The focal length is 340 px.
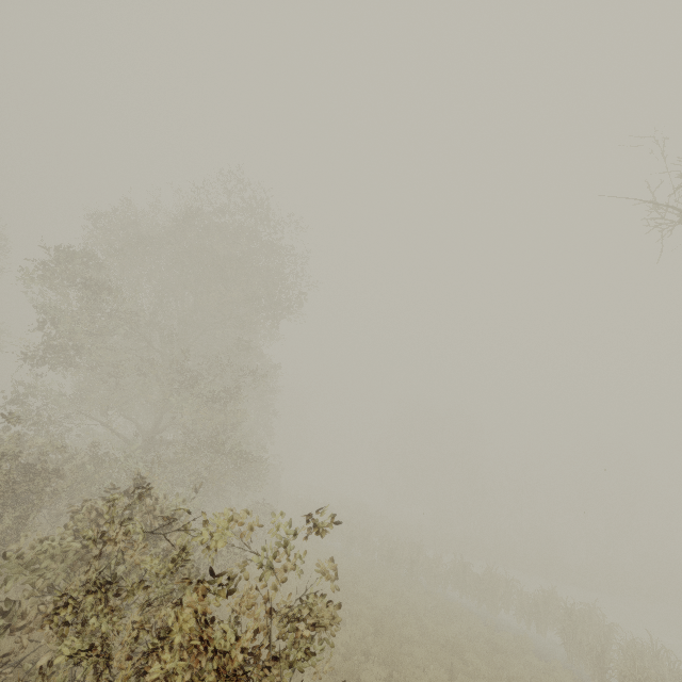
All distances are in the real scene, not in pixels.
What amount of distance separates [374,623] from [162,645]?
11.0 meters

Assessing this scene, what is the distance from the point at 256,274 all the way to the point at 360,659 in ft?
54.9

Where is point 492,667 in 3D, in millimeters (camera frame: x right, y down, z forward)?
(4547, 9780, 10211)

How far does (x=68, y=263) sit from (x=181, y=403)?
716 cm

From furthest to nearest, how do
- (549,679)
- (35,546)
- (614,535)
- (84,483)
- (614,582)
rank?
(614,535)
(614,582)
(84,483)
(549,679)
(35,546)

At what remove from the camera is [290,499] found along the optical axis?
3297cm

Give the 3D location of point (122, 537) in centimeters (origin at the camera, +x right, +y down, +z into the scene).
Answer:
(-232, 208, 362)

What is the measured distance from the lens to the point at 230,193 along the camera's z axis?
17.1 m

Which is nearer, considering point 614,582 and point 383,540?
point 383,540

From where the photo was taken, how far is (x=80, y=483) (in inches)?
516

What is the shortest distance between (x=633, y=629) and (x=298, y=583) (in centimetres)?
2232

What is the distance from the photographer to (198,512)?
16672mm

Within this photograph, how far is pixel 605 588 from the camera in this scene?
29.4m

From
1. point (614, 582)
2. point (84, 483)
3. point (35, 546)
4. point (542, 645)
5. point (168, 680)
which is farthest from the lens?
point (614, 582)

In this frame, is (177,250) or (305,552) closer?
(305,552)

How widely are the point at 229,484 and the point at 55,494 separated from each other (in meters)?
10.1

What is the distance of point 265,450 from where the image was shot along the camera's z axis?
19219 millimetres

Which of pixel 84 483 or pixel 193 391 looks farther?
pixel 193 391
